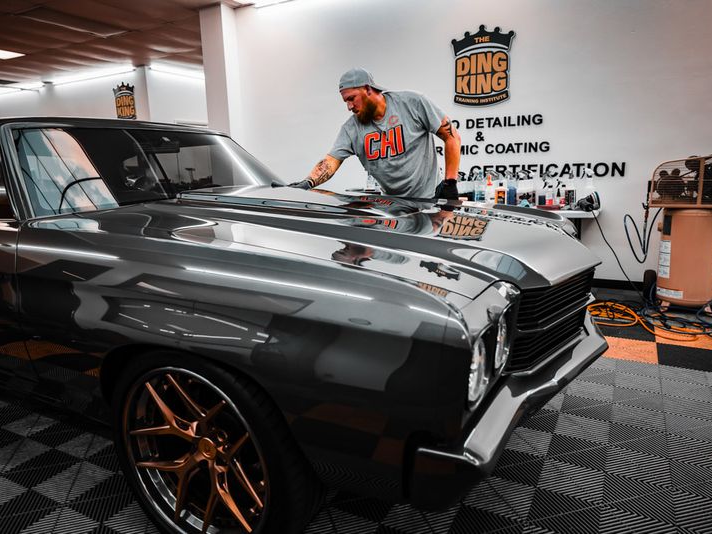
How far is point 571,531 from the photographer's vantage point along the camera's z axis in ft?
5.14

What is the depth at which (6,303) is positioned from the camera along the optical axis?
65.0 inches

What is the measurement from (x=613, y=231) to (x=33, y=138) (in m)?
4.86

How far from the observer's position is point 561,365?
1.55 m

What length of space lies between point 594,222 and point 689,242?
1190mm

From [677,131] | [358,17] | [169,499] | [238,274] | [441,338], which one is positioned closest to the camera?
[441,338]

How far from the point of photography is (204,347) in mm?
1236

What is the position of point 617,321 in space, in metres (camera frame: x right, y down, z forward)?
(2.03, 0.42, 3.82)

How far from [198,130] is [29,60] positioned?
398 inches

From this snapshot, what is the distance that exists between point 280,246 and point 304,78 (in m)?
5.26

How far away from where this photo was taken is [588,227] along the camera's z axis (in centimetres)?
499

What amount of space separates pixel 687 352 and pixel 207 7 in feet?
20.9

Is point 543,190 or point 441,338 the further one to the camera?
point 543,190

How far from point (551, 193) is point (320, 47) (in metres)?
3.27

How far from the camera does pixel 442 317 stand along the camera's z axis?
3.52ft

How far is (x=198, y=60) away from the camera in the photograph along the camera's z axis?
10.0m

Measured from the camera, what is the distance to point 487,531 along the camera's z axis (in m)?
1.57

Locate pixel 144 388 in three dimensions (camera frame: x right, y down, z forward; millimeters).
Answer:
(-625, 359, 1438)

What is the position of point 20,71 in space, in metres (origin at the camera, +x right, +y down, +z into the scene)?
(-7.56, -4.40, 10.93)

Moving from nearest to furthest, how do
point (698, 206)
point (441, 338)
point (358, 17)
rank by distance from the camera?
point (441, 338) → point (698, 206) → point (358, 17)

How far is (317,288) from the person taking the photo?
1184mm

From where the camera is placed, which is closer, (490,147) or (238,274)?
(238,274)

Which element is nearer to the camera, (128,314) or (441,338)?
(441,338)
